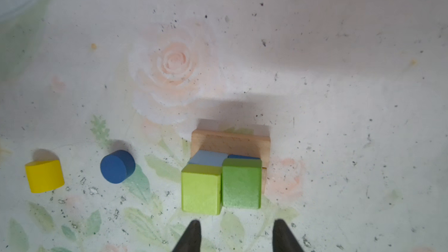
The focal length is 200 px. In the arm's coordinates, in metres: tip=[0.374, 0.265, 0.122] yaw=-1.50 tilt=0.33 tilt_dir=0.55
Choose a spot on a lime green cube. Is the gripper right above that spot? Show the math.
Lime green cube: pixel (199, 176)
Where the gripper would land: (245, 179)
Error right in the image ~ -0.034 m
Error up in the image ~ 0.000 m
Image right, in the arm's axes = (cos(yaw), sin(yaw)) = (cos(-1.50), sin(-1.50)) = (0.071, -0.997)
Image up, in the arm's axes = (-sin(yaw), cos(yaw)) = (0.997, 0.071)
Move = error right * image right + error up * image up = -0.034 * (0.071, -0.997) + 0.000 * (0.997, 0.071) = (-0.002, 0.034) m
Target = tip + move = (0.374, 0.265) + (-0.002, 0.034) = (0.372, 0.299) m
Distance to move = sqrt((-0.002)**2 + 0.034**2) = 0.034 m
Lined up (within 0.02 m)? 0.034 >= 0.02, so no
